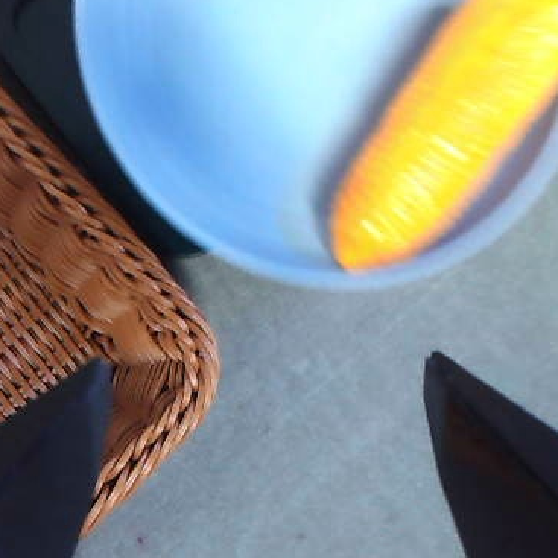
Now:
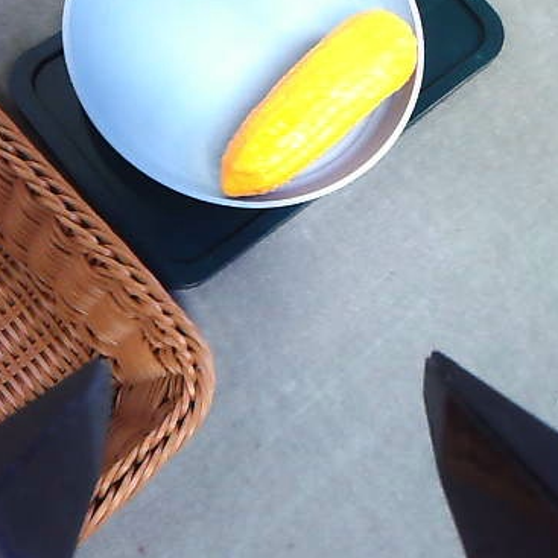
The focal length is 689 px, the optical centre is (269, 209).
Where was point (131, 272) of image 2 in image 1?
[125, 247]
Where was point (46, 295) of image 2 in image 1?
[33, 266]
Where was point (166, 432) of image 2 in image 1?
[165, 427]
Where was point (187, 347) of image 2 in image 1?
[189, 332]
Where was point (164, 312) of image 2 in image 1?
[163, 293]
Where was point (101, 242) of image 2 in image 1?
[90, 212]
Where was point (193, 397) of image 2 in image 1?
[196, 388]
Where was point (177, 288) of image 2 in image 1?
[176, 257]
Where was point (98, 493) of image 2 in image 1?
[93, 494]
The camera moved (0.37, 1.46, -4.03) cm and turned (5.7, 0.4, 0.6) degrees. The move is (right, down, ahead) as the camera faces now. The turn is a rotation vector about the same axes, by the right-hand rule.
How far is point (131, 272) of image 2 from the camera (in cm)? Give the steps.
In image 1: (125, 247)
Lens distortion: small
Without the rotation = (125, 247) rotated by (-5.7, -0.4, -0.6) degrees = (119, 318)
Disparity in y = 318 − 272 = 46 px
Pixels from centre = 318 − 209 = 109 px
Depth = (focal length × move down − pixels from centre × move ahead) ÷ disparity = (689 × 1.46 − 109 × (-4.03)) ÷ 46 = (1005.94 − (-439.27)) ÷ 46 = 1445.21 ÷ 46 = 31.4 cm
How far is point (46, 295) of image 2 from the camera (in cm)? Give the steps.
In image 1: (33, 266)
Lens distortion: small
Without the rotation = (33, 266) rotated by (-5.7, -0.4, -0.6) degrees = (25, 339)
Disparity in y = 339 − 295 = 44 px
Pixels from centre = 339 − 209 = 130 px
Depth = (focal length × move down − pixels from centre × move ahead) ÷ disparity = (689 × 1.46 − 130 × (-4.03)) ÷ 44 = (1005.94 − (-523.9)) ÷ 44 = 1529.84 ÷ 44 = 34.8 cm
